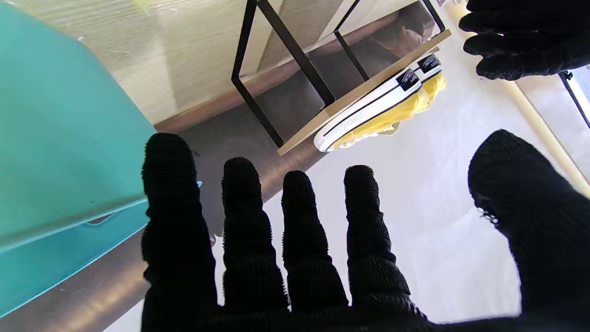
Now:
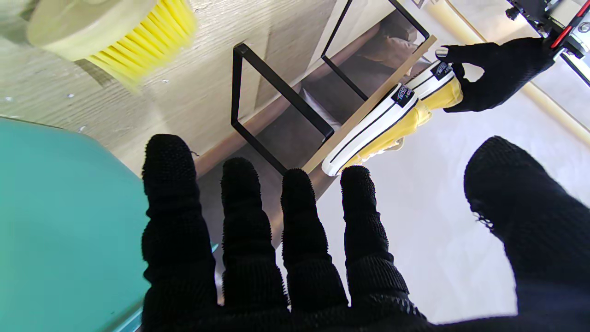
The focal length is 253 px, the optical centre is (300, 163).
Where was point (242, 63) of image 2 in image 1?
[255, 13]
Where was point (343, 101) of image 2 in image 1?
[347, 82]
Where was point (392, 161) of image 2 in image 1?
[382, 150]
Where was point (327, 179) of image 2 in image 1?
[318, 154]
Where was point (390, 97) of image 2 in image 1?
[395, 79]
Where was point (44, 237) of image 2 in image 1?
[32, 118]
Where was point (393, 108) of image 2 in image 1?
[395, 90]
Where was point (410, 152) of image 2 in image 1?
[401, 144]
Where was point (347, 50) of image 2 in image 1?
[361, 32]
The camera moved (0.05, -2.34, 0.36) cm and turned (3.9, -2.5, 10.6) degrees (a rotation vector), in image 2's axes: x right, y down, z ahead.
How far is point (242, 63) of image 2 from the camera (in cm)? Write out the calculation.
Same point in image 1: (255, 13)
Lens distortion: small
Without the rotation = (255, 13) rotated by (-3.9, 2.5, -10.6) degrees = (244, 46)
Disparity in y = 46 - 63 = -17 px
Pixels from centre = 46 - 163 = -117 px
Depth = (focal length * move down - pixels from centre * move ahead) / disparity = (253 * (-2.34) - (-117) * 0.36) / (-17) = (-592.02 - (-42.12)) / (-17) = -549.9 / (-17) = 32.3 cm
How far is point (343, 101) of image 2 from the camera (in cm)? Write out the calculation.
Same point in image 1: (347, 82)
Lens distortion: small
Without the rotation = (347, 82) rotated by (-3.9, 2.5, -10.6) degrees = (343, 92)
Disparity in y = 92 - 101 = -9 px, too small to triangulate
Depth: about 60.2 cm
